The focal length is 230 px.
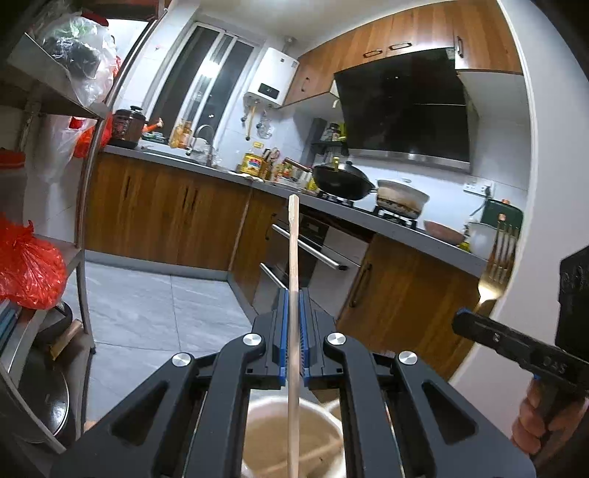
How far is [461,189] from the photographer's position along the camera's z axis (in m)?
0.879

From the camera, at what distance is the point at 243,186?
1491mm

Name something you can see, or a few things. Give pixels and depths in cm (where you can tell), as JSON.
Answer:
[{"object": "wooden chopstick", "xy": [293, 257]}, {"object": "cream ceramic cup", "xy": [254, 423], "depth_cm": 11.8}]

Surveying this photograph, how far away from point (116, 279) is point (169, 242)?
0.453m

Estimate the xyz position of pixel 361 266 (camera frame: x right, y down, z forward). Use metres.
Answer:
(0.216, 0.077, 0.683)

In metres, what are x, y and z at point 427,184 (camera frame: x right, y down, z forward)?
(0.744, -0.316, 1.055)

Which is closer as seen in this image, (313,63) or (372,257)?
(372,257)

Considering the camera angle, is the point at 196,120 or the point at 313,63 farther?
the point at 196,120

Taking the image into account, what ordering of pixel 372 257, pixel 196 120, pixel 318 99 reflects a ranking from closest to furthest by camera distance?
pixel 372 257 < pixel 318 99 < pixel 196 120

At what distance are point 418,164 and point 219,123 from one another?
5.643 ft

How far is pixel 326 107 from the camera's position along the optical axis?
4.998ft

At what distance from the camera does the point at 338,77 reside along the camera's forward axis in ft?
3.912

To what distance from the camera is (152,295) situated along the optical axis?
114.6 cm

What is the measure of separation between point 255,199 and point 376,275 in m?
1.020

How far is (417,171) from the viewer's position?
43.84 inches

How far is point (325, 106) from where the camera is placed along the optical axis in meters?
1.495

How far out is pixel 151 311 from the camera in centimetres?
101.0

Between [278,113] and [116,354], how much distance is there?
2.195m
